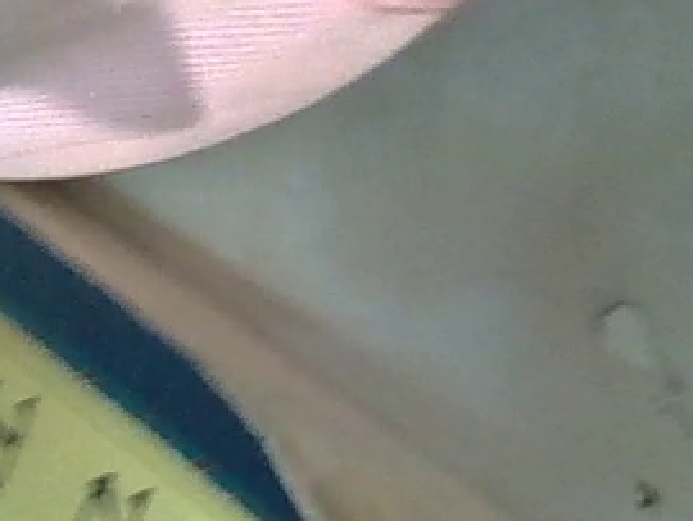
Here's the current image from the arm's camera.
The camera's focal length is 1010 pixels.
[request] Camera distance of the cream title label at (62, 504) (cm)? Roughly is fine. Write numbers in words.
[reply] Thirteen centimetres
[request] What's the as-the-crow-flies distance from the cream title label at (62, 504) to point (465, 152) (cm)? Roughly is fine. Write numbers in words.
[reply] Seven centimetres
[request] Give me the direct distance from point (229, 178) to point (417, 47). Give it in cm. Roughly is fine. Write numbers in words.
[reply] Three centimetres
[request] How far apart are point (458, 329) and point (501, 150) in real space, point to point (cm)? Roughly is fine. Write numbers in words.
[reply] Two centimetres
